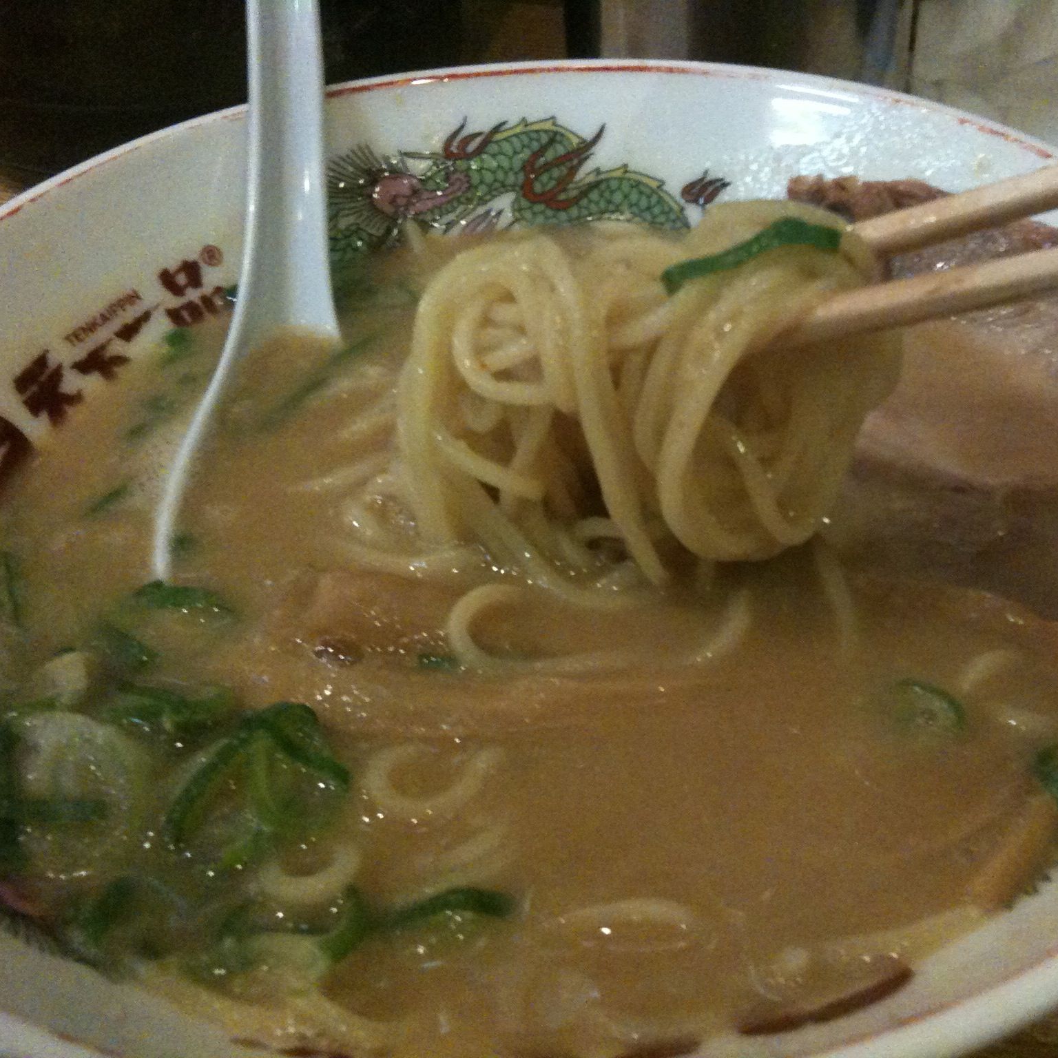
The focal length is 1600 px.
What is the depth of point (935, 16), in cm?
35.5
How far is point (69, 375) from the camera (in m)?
0.272
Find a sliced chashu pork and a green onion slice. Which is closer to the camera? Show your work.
Sliced chashu pork: pixel (1031, 430), depth ≈ 26.2 cm
Green onion slice: pixel (754, 249), depth ≈ 21.1 cm
Compare the depths: 21.1 < 26.2
Closer: green onion slice
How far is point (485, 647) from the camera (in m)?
0.237
